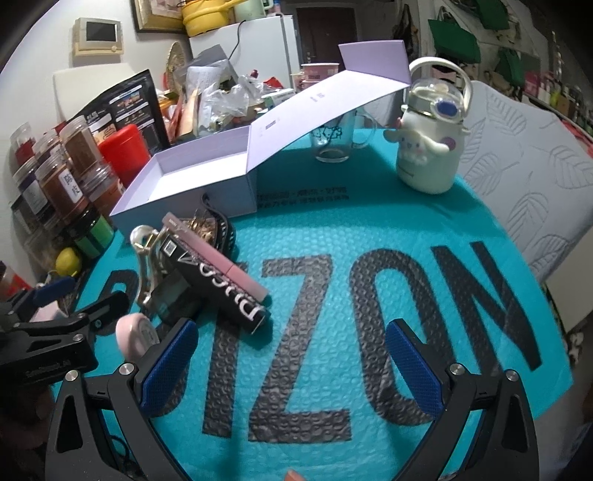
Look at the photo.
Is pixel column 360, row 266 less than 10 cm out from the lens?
No.

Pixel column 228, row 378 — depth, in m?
0.158 m.

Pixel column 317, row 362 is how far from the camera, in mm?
161 mm.

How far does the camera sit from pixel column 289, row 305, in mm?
198 mm.

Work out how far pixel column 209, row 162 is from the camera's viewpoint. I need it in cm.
42.6 cm.

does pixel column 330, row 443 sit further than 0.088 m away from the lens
Yes.

